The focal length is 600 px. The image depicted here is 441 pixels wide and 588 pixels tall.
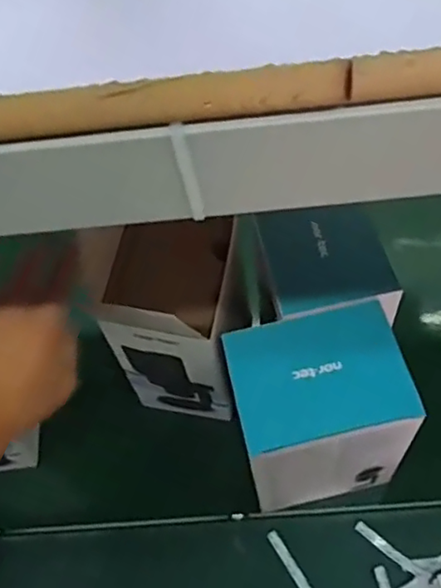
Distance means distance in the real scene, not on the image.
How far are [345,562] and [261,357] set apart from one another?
272 millimetres

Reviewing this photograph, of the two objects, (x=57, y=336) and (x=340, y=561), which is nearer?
(x=57, y=336)

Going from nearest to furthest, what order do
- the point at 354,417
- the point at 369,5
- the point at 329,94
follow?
the point at 329,94 < the point at 369,5 < the point at 354,417

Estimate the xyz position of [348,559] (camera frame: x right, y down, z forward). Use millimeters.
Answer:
(136, 282, 647)

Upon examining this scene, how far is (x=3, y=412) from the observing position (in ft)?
1.35

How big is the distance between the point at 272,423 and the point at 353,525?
0.23 metres

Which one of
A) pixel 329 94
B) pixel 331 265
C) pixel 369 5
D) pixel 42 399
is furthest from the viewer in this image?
pixel 331 265

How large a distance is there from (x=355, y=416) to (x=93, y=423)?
15.44 inches

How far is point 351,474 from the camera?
2.037 ft

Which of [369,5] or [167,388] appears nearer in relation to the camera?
[369,5]

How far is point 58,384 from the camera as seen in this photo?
1.454ft

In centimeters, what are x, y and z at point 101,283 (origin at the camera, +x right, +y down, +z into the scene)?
(-11.4, -1.0, 57.9)

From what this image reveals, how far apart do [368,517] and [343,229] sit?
32.0 centimetres

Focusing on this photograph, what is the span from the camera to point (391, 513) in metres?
0.67

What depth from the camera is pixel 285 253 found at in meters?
0.59

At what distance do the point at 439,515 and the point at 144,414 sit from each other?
1.214 ft

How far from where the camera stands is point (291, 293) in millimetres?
569

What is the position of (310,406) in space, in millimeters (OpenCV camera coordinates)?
(76, 95, 512)

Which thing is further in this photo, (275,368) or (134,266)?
(134,266)

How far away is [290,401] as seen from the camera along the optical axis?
20.20 inches

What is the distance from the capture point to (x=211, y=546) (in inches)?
27.19

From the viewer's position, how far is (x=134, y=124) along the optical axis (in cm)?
16.7

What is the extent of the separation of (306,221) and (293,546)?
35.2cm
